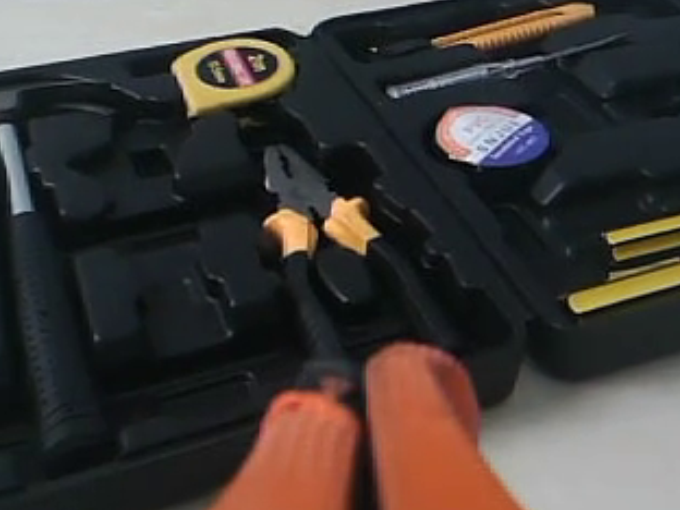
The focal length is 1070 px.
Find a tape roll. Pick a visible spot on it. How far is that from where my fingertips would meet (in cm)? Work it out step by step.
Where the fingertips would meet: pixel (364, 434), depth ≈ 12.0 cm
Tape roll: pixel (487, 134), depth ≈ 47.0 cm
Forward = object depth − fingertip depth = 47.0 − 12.0 = 35.0 cm
Right of the fingertips ≈ 5.2 cm
Down from the fingertips ≈ -3.9 cm
Total distance = √(forward² + right² + down²) = √(35.0² + 5.2² + (-3.9)²) = 35.6 cm
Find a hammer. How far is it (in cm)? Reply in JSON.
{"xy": [33, 293], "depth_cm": 37.9}
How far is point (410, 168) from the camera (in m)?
0.447
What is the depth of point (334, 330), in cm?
37.5
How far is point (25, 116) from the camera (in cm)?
49.6
